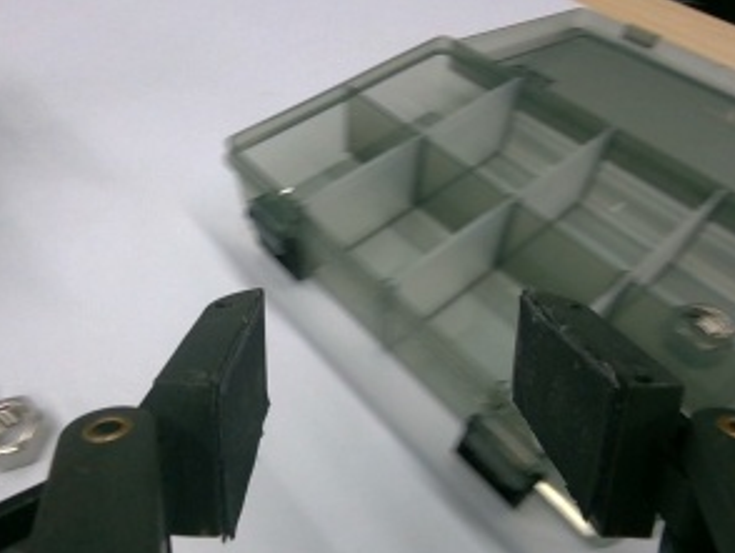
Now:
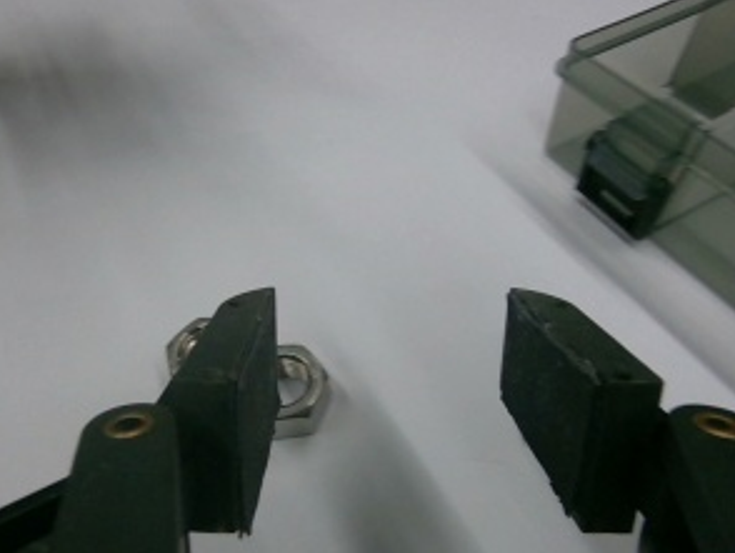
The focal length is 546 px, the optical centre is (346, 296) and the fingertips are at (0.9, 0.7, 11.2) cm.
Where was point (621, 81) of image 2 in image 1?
[260, 169]
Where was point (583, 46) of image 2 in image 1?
[241, 141]
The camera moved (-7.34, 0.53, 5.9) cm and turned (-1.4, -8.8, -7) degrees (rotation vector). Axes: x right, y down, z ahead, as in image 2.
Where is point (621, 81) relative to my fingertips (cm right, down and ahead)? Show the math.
Same point in image 1: (260, 169)
Lens distortion: small
Without the rotation = (260, 169) rotated by (1.4, 8.8, 7) degrees = (361, 152)
Disparity in x = 361 − 621 = -260 px
Pixels from centre = 361 − 346 = 15 px
Depth = (focal length × move right − pixels from centre × move ahead) / disparity = (546 × (-7.34) − 15 × 5.9) / (-260) = (-4007.64 − 88.5) / (-260) = -4096.14 / (-260) = 15.8 cm
Right of the camera = (x − centre x) × depth / focal length = (621 − 346) × 15.8 / 546 = 8.0 cm
Down from the camera = (y − centre y) × depth / focal length = (81 − 296) × 15.8 / 546 = -6.2 cm
Offset = (right, down, depth) − fingertips = (8.0, -6.2, 15.8) − (0.9, 0.7, 11.2) = (7.1, -6.9, 4.6) cm
Between the fingers? no
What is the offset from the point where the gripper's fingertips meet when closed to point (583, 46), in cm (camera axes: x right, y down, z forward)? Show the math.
Same point in image 1: (241, 141)
Lens distortion: small
Without the rotation = (241, 141) rotated by (1.4, 8.8, 7) degrees = (346, 122)
Disparity in x = 346 − 583 = -237 px
Pixels from centre = 346 − 346 = 0 px
Depth = (focal length × move right − pixels from centre × move ahead) / disparity = (546 × (-7.34) − 0 × 5.9) / (-237) = (-4007.64 − 0) / (-237) = -4007.64 / (-237) = 16.9 cm
Right of the camera = (x − centre x) × depth / focal length = (583 − 346) × 16.9 / 546 = 7.3 cm
Down from the camera = (y − centre y) × depth / focal length = (46 − 296) × 16.9 / 546 = -7.7 cm
Offset = (right, down, depth) − fingertips = (7.3, -7.7, 16.9) − (0.9, 0.7, 11.2) = (6.4, -8.4, 5.7) cm
Between the fingers? no
